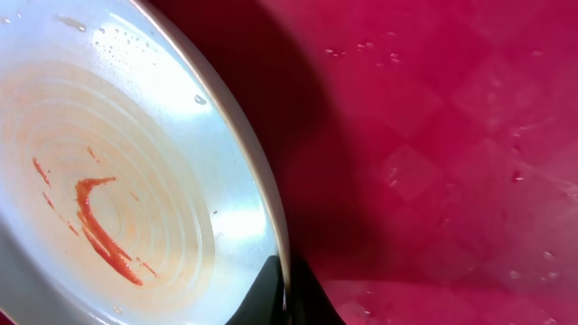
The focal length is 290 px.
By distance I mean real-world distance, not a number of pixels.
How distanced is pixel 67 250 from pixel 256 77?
0.126 m

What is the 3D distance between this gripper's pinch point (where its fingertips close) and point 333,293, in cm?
1.8

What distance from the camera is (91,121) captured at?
0.322ft

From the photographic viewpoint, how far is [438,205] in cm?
7.4

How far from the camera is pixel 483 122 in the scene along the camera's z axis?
2.51 inches

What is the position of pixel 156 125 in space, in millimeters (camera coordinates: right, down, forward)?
(-39, -11, 89)

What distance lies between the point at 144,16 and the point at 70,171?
7.2 cm

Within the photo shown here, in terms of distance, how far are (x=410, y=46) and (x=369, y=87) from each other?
0.039ft

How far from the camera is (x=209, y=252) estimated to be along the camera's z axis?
0.102 m

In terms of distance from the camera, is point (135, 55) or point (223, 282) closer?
point (135, 55)

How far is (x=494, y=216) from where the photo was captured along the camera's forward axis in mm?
70

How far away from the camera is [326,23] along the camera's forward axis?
68 millimetres

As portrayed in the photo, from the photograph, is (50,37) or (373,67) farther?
(50,37)

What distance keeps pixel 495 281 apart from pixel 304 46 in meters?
0.078

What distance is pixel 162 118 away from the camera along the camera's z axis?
0.087 m

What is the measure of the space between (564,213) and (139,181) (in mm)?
118

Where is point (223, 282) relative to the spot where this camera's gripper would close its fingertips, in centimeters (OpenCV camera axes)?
(-2.3, 0.9, 1.1)

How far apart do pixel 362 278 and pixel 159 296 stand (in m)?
0.085

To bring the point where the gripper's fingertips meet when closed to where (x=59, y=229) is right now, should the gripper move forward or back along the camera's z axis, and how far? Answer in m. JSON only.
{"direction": "forward", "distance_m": 0.035}

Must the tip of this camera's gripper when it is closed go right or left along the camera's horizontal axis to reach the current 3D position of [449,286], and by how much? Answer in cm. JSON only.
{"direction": "right", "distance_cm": 4.6}

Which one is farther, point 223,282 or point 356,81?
point 223,282

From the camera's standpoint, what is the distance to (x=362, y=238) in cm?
8.5

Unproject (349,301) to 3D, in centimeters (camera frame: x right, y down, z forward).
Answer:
(2.1, 4.6, 9.5)

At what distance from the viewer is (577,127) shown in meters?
0.059

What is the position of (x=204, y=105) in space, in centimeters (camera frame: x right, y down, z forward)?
(-2.2, -1.5, 8.0)
